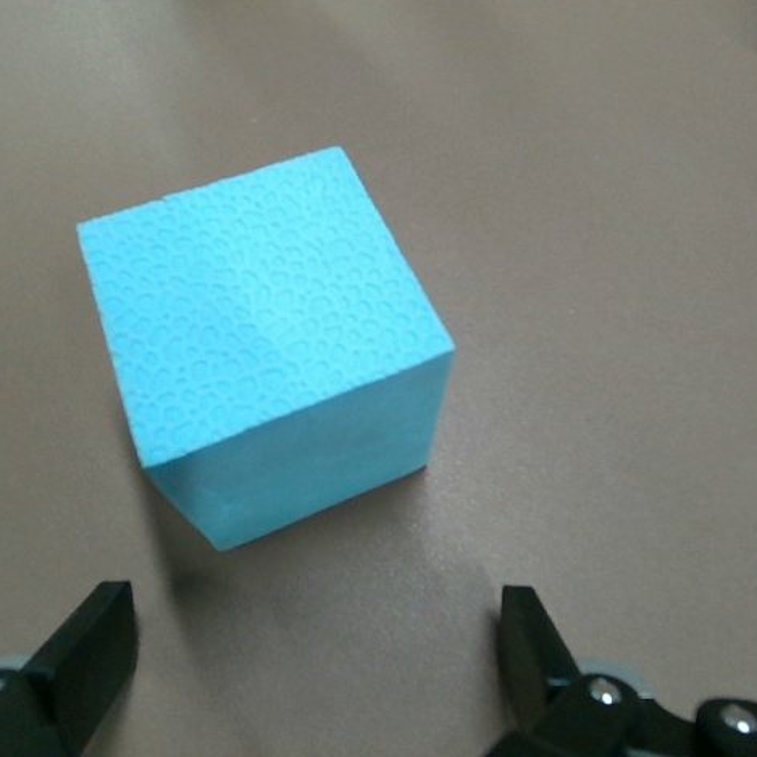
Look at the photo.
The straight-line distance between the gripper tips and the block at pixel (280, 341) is 80 millimeters.
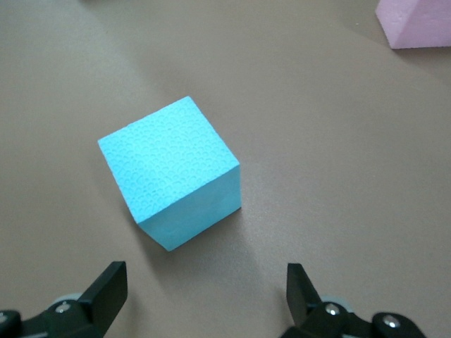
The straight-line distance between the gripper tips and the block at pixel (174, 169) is 65 millimeters.
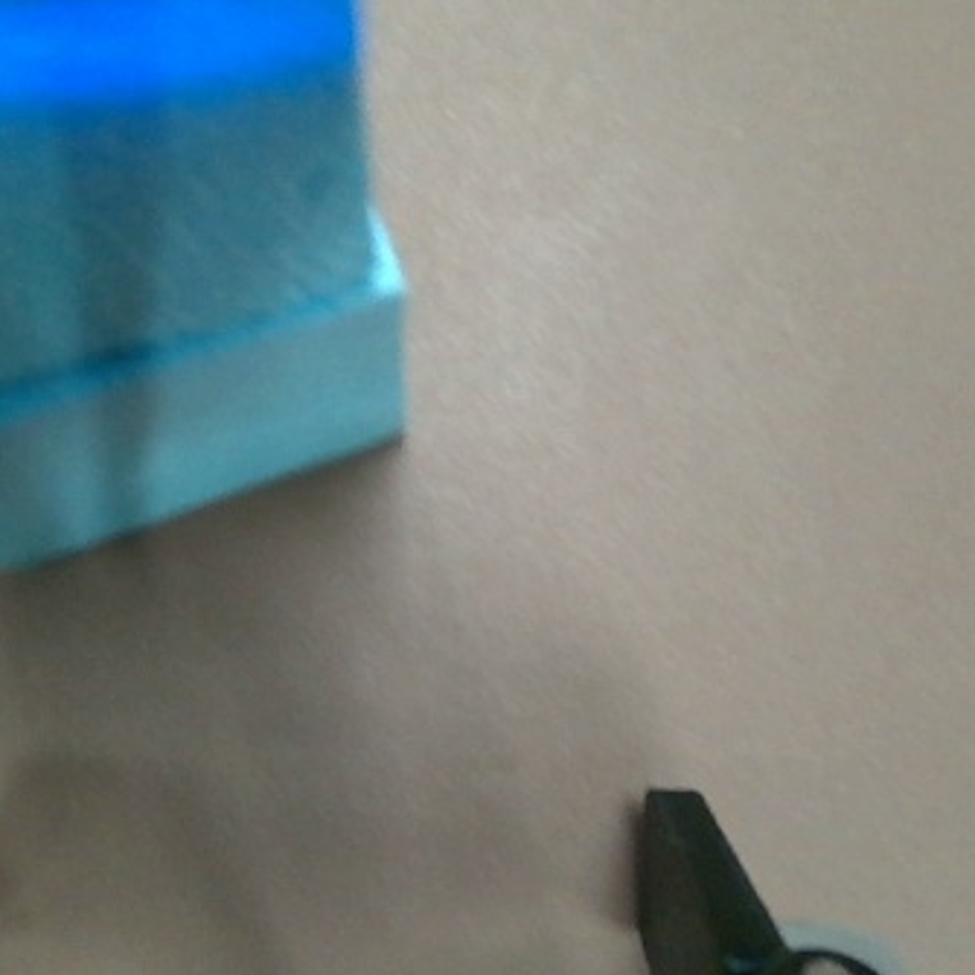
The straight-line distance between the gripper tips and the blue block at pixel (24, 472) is 77 millimeters.
